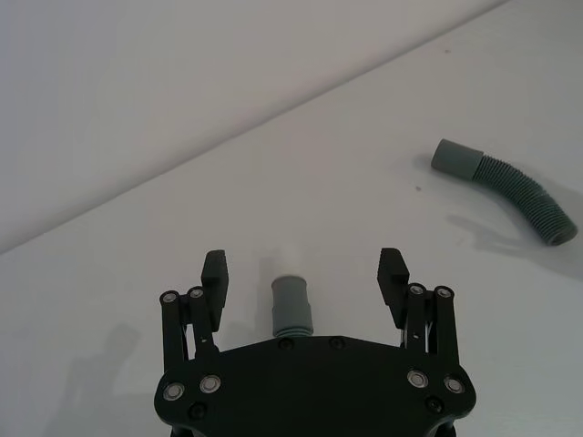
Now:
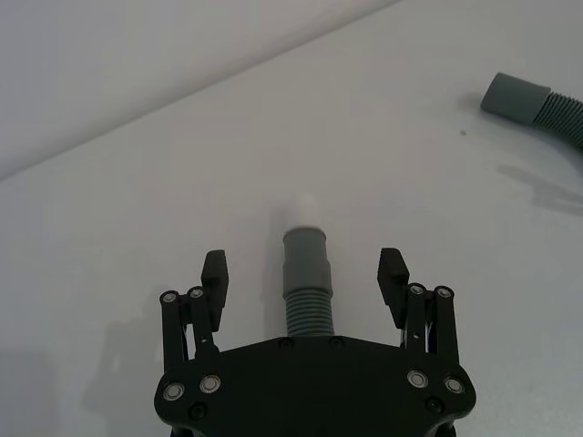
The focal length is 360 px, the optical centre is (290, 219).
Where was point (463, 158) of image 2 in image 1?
[417, 211]
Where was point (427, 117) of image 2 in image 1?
[387, 177]
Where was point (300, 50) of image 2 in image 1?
[278, 122]
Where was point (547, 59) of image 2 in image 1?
[485, 122]
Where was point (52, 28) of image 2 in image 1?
[77, 123]
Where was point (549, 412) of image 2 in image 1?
[490, 422]
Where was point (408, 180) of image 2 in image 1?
[372, 232]
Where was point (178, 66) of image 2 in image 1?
[175, 141]
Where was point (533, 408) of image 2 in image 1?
[477, 419]
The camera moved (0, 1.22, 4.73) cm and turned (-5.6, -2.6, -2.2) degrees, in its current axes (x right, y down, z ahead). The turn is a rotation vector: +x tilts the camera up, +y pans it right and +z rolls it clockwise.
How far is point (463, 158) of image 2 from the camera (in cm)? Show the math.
Same point in image 1: (417, 211)
Lens distortion: small
Corrected for the turn = (417, 211) rotated by (5.6, 2.6, 2.2) degrees = (437, 180)
Parallax in x = 437 − 463 = -26 px
Pixels from centre = 437 − 290 = 147 px
Depth = (focal length × move right − pixels from centre × move ahead) ÷ parallax = (360 × 0 − 147 × 4.73) ÷ (-26) = (0 − 695.31) ÷ (-26) = -695.31 ÷ (-26) = 26.7 cm
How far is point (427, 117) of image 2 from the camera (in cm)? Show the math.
Same point in image 1: (387, 177)
Lens distortion: small
Corrected for the turn = (387, 177) rotated by (5.6, 2.6, 2.2) degrees = (409, 144)
Parallax in y = 144 − 117 = 27 px
Pixels from centre = 144 − 219 = -75 px
Depth = (focal length × move down − pixels from centre × move ahead) ÷ parallax = (360 × 1.22 − (-75) × 4.73) ÷ 27 = (439.2 − (-354.75)) ÷ 27 = 793.95 ÷ 27 = 29.4 cm
